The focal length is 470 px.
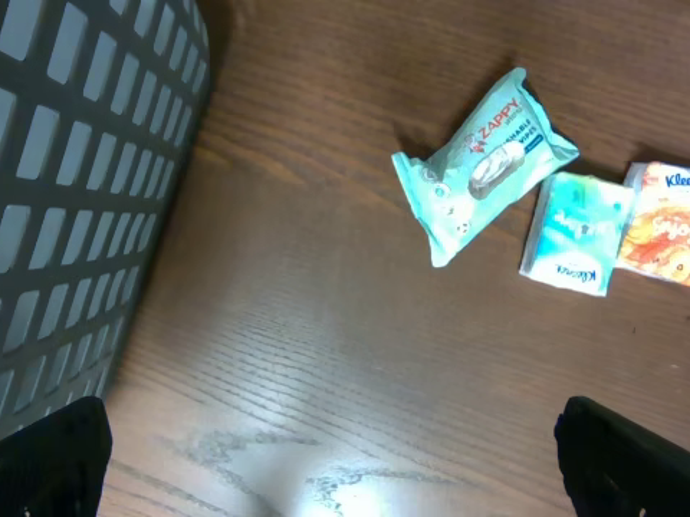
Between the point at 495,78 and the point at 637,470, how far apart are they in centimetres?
31.7

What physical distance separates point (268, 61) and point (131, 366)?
0.834 feet

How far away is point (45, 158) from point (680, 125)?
15.20 inches

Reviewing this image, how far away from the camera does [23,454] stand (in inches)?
2.86

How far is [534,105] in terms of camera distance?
0.301 m

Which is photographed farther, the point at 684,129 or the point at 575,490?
the point at 684,129

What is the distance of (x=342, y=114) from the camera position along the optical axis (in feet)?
1.118

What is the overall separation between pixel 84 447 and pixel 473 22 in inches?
13.85

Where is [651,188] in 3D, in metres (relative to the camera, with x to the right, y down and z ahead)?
(0.198, -0.045, 0.306)

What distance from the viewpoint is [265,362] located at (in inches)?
13.76

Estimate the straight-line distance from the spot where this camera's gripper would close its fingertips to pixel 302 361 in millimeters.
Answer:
258

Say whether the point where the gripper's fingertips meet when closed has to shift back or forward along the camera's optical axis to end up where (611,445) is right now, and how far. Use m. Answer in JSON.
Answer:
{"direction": "back", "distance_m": 0.020}

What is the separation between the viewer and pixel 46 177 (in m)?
0.171

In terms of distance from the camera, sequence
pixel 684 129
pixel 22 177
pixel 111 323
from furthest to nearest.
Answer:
pixel 684 129 → pixel 111 323 → pixel 22 177

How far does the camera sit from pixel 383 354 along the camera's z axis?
34.6 cm

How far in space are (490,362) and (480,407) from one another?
0.034 meters

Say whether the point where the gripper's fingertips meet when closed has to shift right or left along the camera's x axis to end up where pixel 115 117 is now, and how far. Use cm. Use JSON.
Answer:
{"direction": "left", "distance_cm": 9.9}

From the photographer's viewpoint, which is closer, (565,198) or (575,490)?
(575,490)

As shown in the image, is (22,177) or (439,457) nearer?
(22,177)

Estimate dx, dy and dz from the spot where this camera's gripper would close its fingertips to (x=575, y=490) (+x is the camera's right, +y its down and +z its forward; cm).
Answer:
(4.6, 0.9, -0.9)

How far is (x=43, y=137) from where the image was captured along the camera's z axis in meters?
0.162

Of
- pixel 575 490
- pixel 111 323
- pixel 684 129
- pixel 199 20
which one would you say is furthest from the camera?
pixel 684 129

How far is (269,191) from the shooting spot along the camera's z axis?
1.132 feet

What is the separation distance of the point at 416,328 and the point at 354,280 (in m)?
0.057

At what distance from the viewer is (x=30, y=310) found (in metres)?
0.192

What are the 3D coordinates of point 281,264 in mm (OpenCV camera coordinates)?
(-48, 5, 346)

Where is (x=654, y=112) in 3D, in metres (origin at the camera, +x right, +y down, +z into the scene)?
(0.217, -0.102, 0.332)
